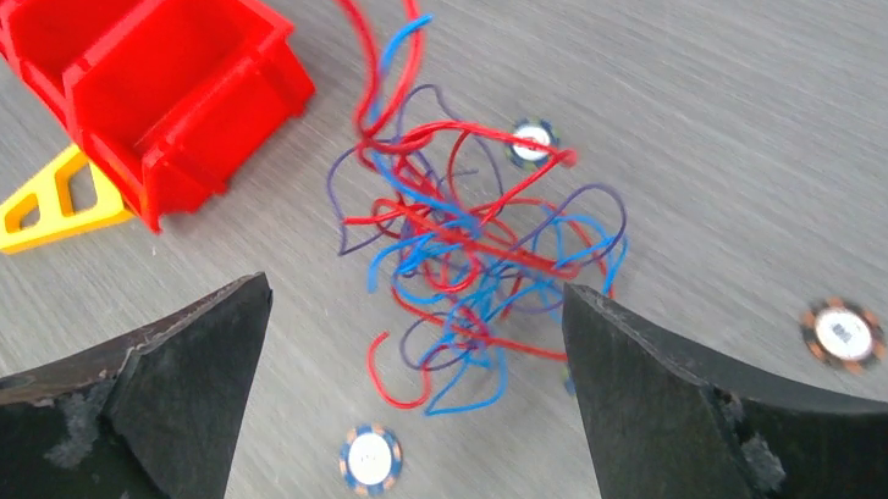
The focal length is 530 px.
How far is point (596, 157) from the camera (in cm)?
37.4
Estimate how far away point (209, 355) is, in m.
0.111
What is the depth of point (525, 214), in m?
0.371
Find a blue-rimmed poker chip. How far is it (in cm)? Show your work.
Location: (371, 450)
Opposite edges: (340, 459), (401, 459)
Span in pixels = 401 - 340 = 61 px
Physical span ≈ 4.0 cm
Depth = focal length · physical span / span in pixels = 530 · 4.0 / 61 = 34.8 cm
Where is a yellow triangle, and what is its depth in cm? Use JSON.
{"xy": [44, 194], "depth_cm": 44.7}
